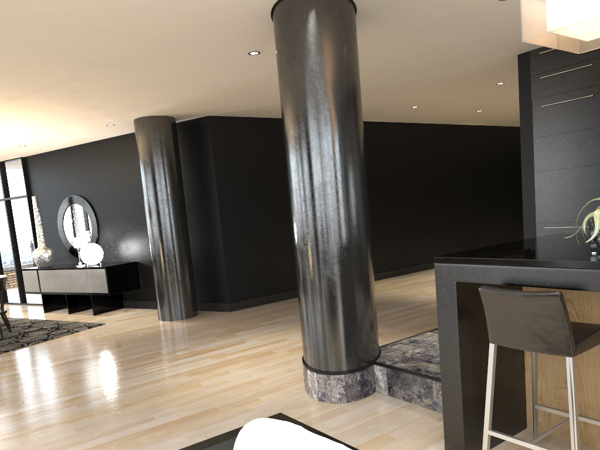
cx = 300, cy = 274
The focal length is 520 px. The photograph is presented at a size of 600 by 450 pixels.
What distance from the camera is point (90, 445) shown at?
130 inches

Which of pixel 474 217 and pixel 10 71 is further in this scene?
pixel 474 217

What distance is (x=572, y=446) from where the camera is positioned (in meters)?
2.11

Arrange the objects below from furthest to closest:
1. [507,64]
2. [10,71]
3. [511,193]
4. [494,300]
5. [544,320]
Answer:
[511,193] > [507,64] > [10,71] > [494,300] > [544,320]

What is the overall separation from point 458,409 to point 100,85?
4.47m

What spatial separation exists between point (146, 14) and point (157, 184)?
356cm

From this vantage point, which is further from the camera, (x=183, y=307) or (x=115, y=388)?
(x=183, y=307)

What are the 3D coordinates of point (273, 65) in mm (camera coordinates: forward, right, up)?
(4912, -253, 1987)

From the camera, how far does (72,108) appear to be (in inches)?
234

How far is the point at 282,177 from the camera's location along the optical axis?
308 inches

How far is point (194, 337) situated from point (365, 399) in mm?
2919

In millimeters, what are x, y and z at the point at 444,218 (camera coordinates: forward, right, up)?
(10103, 2821, 1100)

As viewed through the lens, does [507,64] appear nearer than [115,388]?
No

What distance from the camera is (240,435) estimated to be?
56.6 inches

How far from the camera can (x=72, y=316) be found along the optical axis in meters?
8.17

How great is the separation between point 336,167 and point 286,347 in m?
2.31

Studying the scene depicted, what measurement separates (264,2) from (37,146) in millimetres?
6407

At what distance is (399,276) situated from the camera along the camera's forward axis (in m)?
9.28

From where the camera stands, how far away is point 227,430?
3.32m

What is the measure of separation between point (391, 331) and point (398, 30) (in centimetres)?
288

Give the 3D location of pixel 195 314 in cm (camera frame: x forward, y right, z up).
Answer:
(729, -147, -56)

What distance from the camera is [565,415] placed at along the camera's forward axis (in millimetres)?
2543

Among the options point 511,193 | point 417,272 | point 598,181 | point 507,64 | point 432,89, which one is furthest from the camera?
point 511,193
